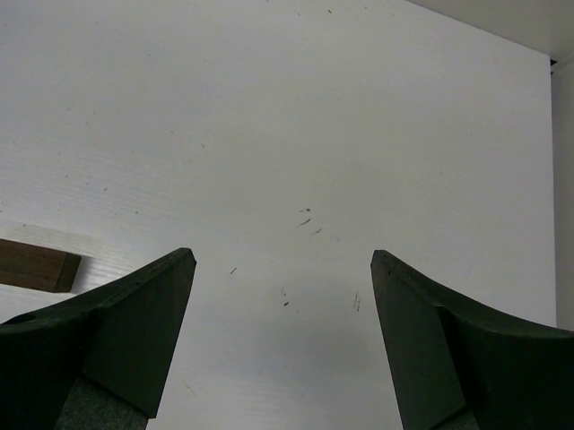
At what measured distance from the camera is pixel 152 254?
291 millimetres

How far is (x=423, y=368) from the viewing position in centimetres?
9.0

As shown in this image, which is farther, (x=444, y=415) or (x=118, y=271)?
(x=118, y=271)

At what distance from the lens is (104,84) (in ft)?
1.02

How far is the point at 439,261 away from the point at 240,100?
25.3 centimetres

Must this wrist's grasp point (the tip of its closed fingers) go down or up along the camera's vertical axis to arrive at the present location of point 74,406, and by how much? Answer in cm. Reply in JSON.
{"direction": "down", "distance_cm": 2.2}

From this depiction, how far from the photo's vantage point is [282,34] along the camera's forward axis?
1.203ft

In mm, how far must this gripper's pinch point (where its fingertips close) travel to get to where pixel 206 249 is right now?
169

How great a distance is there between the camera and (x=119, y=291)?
0.316 ft

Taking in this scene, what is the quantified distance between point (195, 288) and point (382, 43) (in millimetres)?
330

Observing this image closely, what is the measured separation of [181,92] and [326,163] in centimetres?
15.3

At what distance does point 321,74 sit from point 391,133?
96 millimetres

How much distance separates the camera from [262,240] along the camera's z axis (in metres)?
0.32

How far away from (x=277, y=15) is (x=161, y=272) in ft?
1.12

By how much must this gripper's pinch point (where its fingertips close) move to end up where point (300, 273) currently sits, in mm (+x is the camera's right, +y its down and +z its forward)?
(11, 36, 169)

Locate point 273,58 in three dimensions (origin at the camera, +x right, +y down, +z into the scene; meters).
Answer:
(-0.021, -0.157, 0.358)

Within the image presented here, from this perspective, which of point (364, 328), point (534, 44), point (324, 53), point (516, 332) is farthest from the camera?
point (534, 44)

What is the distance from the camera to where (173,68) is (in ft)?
1.08

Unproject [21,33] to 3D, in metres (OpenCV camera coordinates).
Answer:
(-0.237, -0.156, 0.303)

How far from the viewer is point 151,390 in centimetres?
10.8

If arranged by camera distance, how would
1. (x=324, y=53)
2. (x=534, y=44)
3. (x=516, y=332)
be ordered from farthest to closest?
(x=534, y=44) > (x=324, y=53) > (x=516, y=332)

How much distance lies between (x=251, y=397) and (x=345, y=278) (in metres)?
0.13

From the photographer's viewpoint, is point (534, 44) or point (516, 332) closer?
point (516, 332)

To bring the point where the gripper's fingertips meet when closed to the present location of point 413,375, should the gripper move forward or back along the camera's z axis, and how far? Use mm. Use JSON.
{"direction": "back", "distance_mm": 51}

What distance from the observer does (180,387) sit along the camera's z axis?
275mm

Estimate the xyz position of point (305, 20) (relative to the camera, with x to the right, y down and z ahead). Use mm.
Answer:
(11, -208, 378)

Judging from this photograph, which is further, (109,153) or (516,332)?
(109,153)
